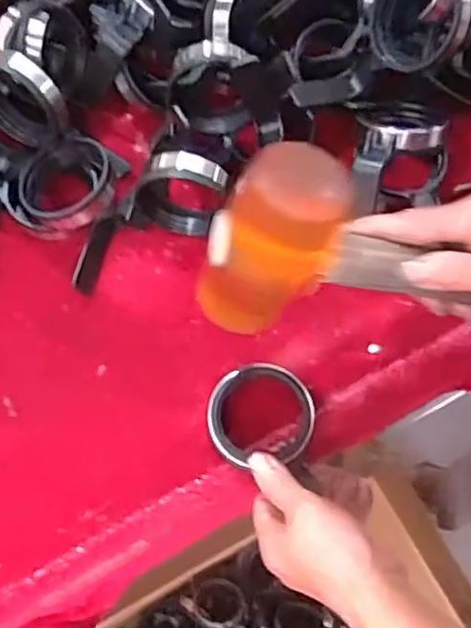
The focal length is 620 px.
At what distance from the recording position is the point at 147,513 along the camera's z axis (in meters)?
0.413

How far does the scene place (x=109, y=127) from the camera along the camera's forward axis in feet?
1.717

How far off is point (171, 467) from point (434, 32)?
0.374m

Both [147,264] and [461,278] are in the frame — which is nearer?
[461,278]

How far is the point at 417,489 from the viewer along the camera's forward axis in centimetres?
103.0

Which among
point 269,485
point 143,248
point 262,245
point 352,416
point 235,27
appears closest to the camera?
point 262,245

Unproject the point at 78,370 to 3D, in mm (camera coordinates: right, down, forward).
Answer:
(-115, 41, 453)

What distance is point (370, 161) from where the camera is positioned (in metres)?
0.448

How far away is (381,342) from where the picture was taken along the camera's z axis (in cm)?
45.4

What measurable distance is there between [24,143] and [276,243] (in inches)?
10.90

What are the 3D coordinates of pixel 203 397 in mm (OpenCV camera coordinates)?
(-23, 60, 440)

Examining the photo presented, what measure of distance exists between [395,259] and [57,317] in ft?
0.855

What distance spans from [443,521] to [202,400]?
27.81 inches

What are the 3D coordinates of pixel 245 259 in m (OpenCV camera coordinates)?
(0.005, -0.027, 0.313)

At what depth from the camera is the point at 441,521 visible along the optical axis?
98.6 cm

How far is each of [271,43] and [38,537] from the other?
1.408 ft

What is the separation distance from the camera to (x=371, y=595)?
0.333m

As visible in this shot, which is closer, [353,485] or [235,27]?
[353,485]

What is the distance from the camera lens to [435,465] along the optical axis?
42.33 inches

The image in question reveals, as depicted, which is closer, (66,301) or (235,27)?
(66,301)

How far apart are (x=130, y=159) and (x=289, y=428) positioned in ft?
0.837

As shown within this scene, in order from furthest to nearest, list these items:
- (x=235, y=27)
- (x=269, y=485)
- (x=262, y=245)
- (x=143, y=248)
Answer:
(x=235, y=27) → (x=143, y=248) → (x=269, y=485) → (x=262, y=245)

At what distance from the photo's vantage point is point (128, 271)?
0.480 m
